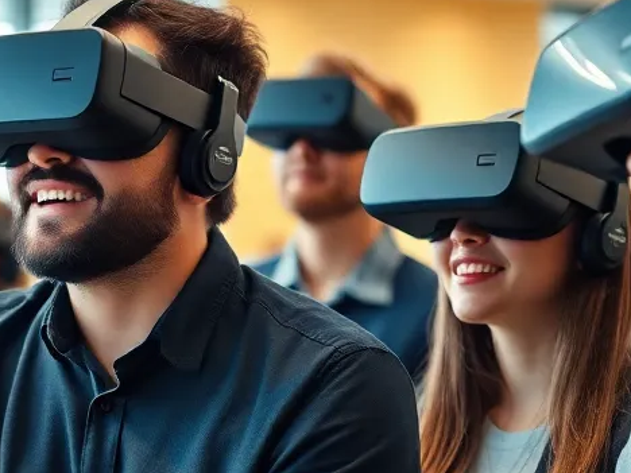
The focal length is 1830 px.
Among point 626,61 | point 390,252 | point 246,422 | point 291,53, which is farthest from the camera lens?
point 291,53

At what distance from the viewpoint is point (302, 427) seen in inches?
68.4

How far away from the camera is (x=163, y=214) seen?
6.04 feet

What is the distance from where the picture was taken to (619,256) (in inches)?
82.8

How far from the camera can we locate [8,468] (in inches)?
71.8

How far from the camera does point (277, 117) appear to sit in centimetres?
357

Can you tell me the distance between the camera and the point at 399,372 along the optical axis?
181 centimetres

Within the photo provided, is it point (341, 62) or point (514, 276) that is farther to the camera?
point (341, 62)

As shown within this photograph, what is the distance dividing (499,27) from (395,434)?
40.4 feet

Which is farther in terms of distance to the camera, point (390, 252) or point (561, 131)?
point (390, 252)

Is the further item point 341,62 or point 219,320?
point 341,62

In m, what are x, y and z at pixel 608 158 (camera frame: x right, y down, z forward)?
(0.22, -0.06, 1.39)

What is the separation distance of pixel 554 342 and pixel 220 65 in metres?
0.51

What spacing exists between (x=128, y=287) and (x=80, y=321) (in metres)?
0.07

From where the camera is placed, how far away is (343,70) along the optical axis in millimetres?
3837

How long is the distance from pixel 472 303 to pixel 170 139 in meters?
0.43

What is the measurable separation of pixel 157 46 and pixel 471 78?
11.8 metres

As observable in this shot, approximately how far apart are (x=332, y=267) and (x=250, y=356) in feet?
6.21

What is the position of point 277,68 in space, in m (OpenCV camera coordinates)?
(-0.25, -1.08, 11.81)

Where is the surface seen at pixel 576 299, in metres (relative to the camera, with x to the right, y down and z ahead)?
(0.30, 0.07, 2.11)

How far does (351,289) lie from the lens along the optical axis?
3.55 meters

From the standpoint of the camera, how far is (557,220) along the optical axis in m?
2.04

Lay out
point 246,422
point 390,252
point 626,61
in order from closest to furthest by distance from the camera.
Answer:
point 626,61 → point 246,422 → point 390,252
